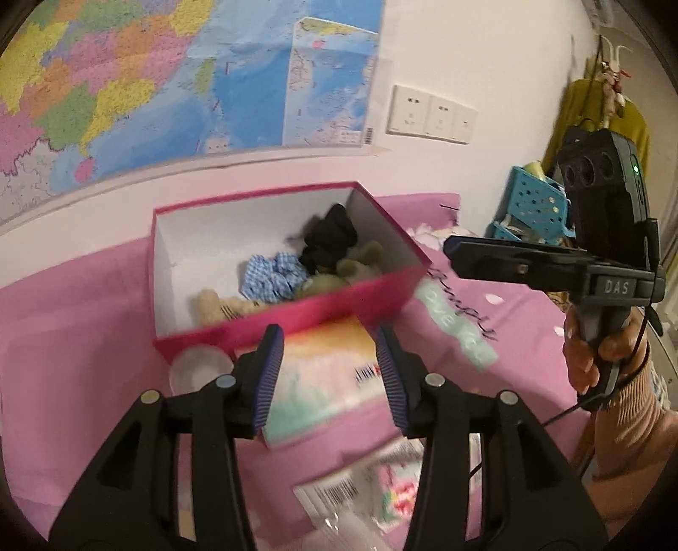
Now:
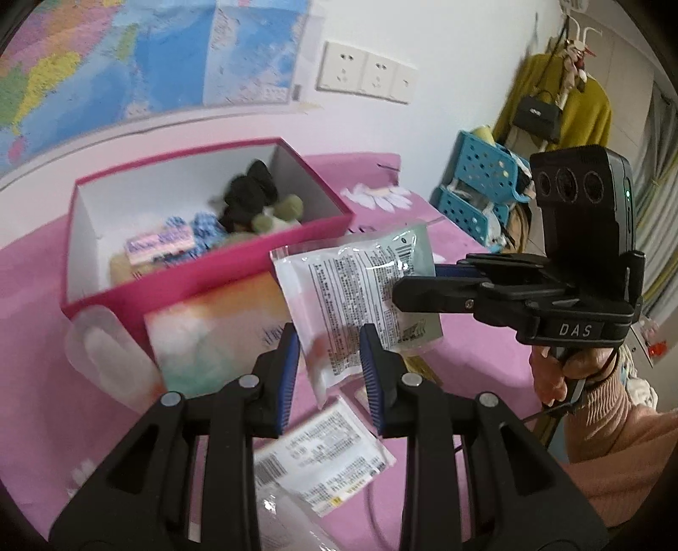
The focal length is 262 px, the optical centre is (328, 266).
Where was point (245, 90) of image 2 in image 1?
[322, 132]
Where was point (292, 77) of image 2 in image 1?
[364, 120]
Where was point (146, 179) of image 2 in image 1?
[228, 214]
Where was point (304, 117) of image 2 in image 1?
[375, 160]
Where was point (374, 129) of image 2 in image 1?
[437, 170]
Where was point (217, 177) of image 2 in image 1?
[296, 217]
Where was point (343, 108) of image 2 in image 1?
[410, 151]
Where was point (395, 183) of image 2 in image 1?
[455, 222]
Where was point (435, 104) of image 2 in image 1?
[490, 142]
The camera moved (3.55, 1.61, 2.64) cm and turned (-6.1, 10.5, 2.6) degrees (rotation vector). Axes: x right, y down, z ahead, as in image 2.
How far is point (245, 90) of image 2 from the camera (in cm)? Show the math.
Match in image 1: (322, 132)
Lens distortion: too large to triangulate
Estimated depth ≈ 28.6 cm
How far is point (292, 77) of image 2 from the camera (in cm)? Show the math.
Match in image 1: (364, 120)
Lens distortion: too large to triangulate
Estimated depth ≈ 31.0 cm
